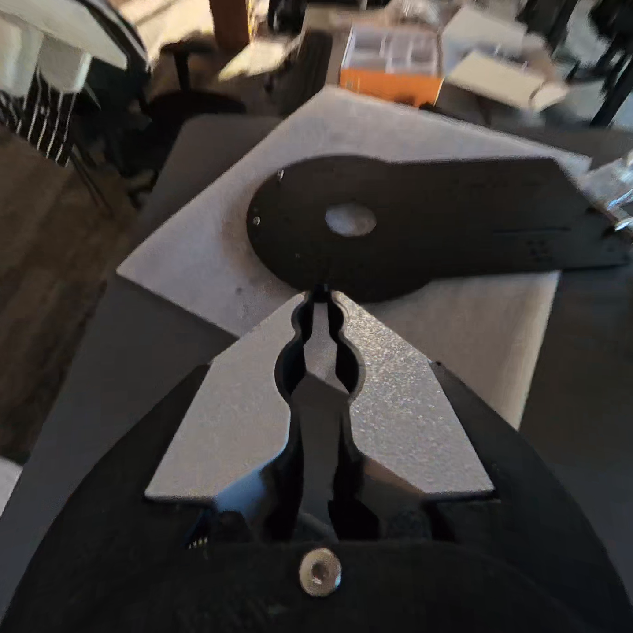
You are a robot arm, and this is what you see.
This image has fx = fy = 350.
Q: Work out which of point (x=610, y=291) and point (x=195, y=454) is closer to the camera.
Options: point (x=610, y=291) | point (x=195, y=454)
A: point (x=195, y=454)
Q: the depth at point (x=99, y=296)?
Options: 155.9 cm | 489.3 cm | 334.2 cm | 228.2 cm
A: 155.9 cm
Q: the depth at point (x=118, y=519)?
Options: 6.0 cm | 1.7 cm | 3.2 cm | 0.9 cm
A: 6.0 cm
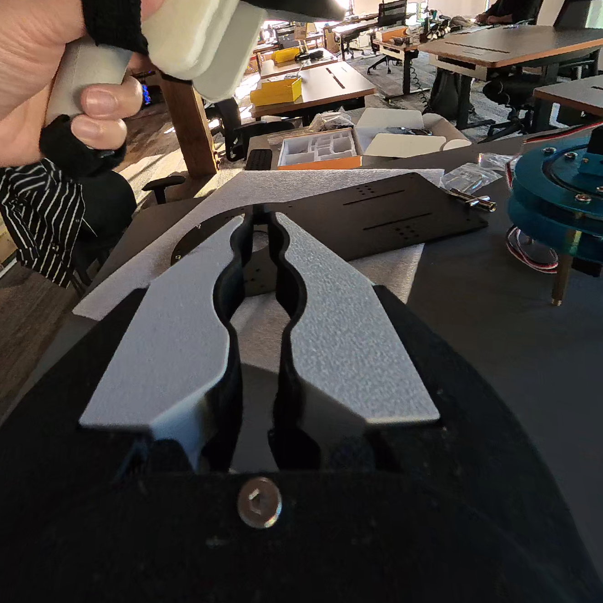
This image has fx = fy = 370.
Q: Work out which of point (x=552, y=444) and point (x=223, y=128) is closer to the camera.
Options: point (x=223, y=128) | point (x=552, y=444)
A: point (x=552, y=444)
Q: the depth at point (x=87, y=148)?
Options: 9.0 cm | 4.9 cm | 16.4 cm | 30.1 cm
A: 16.4 cm
Q: the depth at point (x=505, y=398)?
Options: 21.5 cm | 36.5 cm
A: 21.5 cm
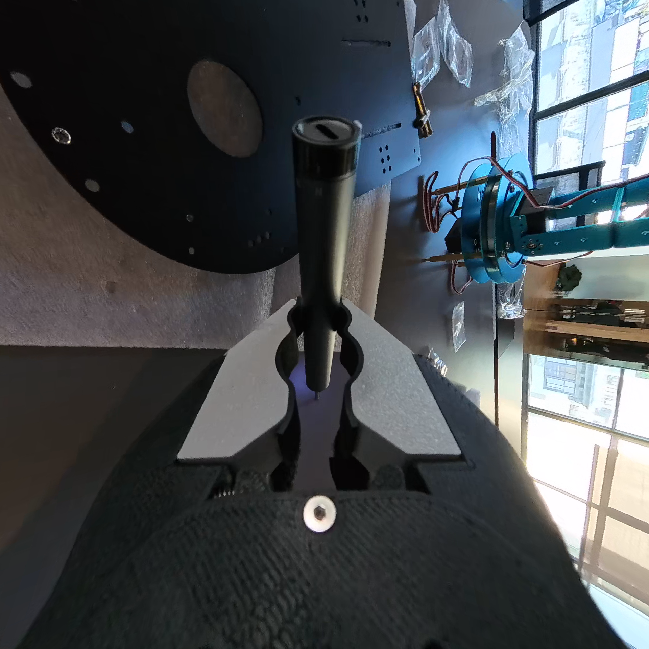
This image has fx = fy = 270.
Q: Work out which of point (x=210, y=327) and point (x=648, y=596) is closer to the camera.
Options: point (x=210, y=327) | point (x=648, y=596)
A: point (x=210, y=327)
Q: the depth at point (x=266, y=11)?
Options: 32.3 cm | 15.2 cm
A: 15.2 cm
Q: the depth at point (x=329, y=358)?
Options: 28.8 cm | 7.0 cm | 3.4 cm | 14.2 cm
A: 14.2 cm
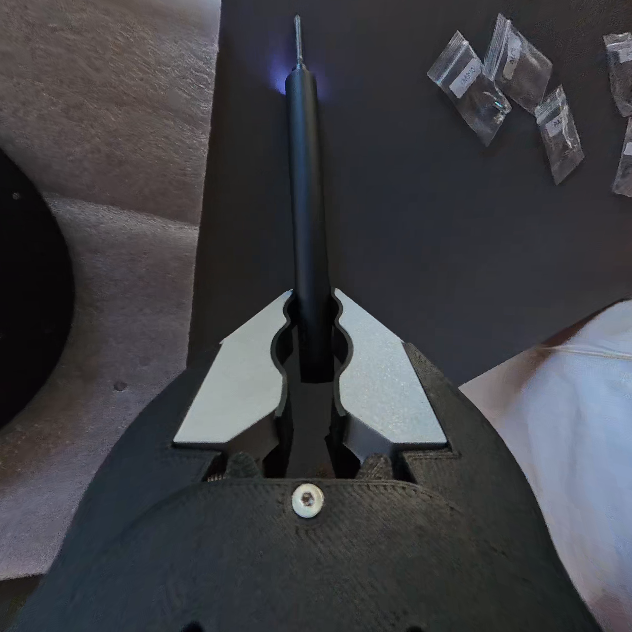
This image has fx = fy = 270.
Q: Work out which of point (x=627, y=398) and point (x=41, y=520) is closer to the camera.
Options: point (x=627, y=398) | point (x=41, y=520)
A: point (x=41, y=520)
Q: the depth at point (x=481, y=381)?
Options: 44.1 cm | 22.4 cm | 11.4 cm
A: 22.4 cm
Q: the depth at point (x=193, y=455)?
Options: 11.9 cm | 6.2 cm
A: 6.2 cm
